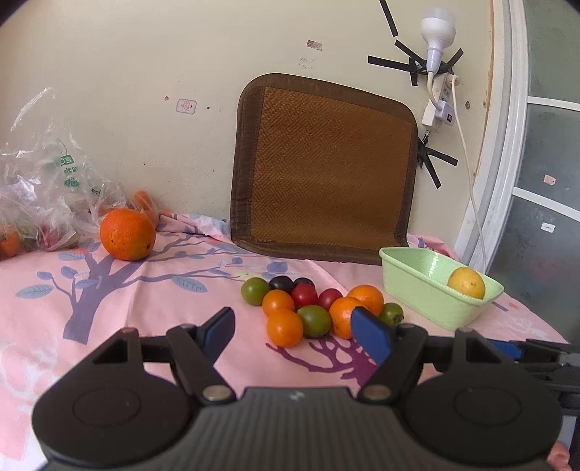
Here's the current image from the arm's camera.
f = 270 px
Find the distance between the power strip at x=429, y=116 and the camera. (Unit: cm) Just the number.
49.5
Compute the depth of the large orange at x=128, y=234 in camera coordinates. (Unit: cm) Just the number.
26.2
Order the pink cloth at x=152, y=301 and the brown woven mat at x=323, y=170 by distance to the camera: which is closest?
pink cloth
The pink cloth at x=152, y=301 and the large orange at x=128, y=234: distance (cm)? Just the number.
9.5
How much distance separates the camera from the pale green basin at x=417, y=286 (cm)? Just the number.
31.2
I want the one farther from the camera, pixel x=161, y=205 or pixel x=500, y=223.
pixel x=500, y=223
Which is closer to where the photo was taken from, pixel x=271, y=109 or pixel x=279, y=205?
pixel x=271, y=109
